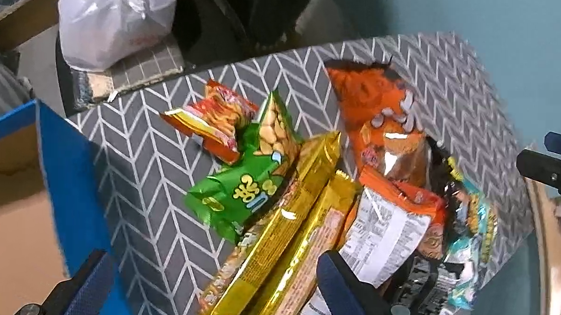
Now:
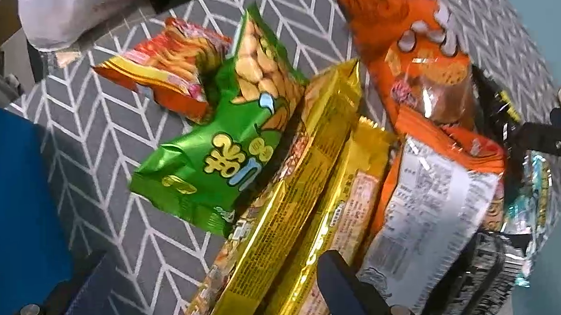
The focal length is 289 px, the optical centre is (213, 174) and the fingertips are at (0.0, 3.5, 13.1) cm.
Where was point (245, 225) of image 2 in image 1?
[251, 236]
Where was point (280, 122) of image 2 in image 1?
[283, 171]
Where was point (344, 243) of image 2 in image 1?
[317, 254]
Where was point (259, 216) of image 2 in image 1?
[263, 230]
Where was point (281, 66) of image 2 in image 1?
[288, 132]
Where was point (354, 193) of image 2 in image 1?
[326, 221]
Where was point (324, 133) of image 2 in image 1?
[310, 179]
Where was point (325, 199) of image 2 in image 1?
[307, 223]
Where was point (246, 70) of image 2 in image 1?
[266, 135]
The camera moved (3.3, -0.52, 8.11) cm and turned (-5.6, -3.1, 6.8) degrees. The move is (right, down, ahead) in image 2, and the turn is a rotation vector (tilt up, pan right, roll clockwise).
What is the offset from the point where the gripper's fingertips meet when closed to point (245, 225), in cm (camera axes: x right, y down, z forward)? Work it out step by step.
In image 1: (251, 236)
Lens distortion: small
Corrected for the turn = (251, 236) rotated by (5.6, 3.1, -6.8) degrees = (272, 202)
Disparity in x = 272 - 245 = 27 px
Pixels from centre = 272 - 213 = 59 px
Depth = (focal length * move right - pixels from centre * move ahead) / disparity = (289 * 3.3 - 59 * 8.11) / 27 = (953.7 - 478.49) / 27 = 475.21 / 27 = 17.6 cm
Right of the camera = (x - centre x) * depth / focal length = (245 - 213) * 17.6 / 289 = 1.9 cm
Down from the camera = (y - centre y) * depth / focal length = (225 - 174) * 17.6 / 289 = 3.1 cm
From the fingertips = (right, down, depth) - fingertips = (1.9, 3.1, 17.6) - (0.0, 3.5, 13.1) = (1.9, -0.4, 4.5) cm
Would closing now pinch that exact spot? no
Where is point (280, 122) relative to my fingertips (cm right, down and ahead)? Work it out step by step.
In image 1: (283, 171)
Lens distortion: small
Corrected for the turn = (283, 171) rotated by (5.6, 3.1, -6.8) degrees = (298, 133)
Disparity in x = 298 - 280 = 18 px
Pixels from centre = 298 - 213 = 85 px
Depth = (focal length * move right - pixels from centre * move ahead) / disparity = (289 * 3.3 - 85 * 8.11) / 18 = (953.7 - 689.35) / 18 = 264.35 / 18 = 14.7 cm
Right of the camera = (x - centre x) * depth / focal length = (280 - 213) * 14.7 / 289 = 3.4 cm
Down from the camera = (y - centre y) * depth / focal length = (122 - 174) * 14.7 / 289 = -2.6 cm
From the fingertips = (right, down, depth) - fingertips = (3.4, -2.6, 14.7) - (0.0, 3.5, 13.1) = (3.4, -6.1, 1.6) cm
Would closing now pinch that exact spot? no
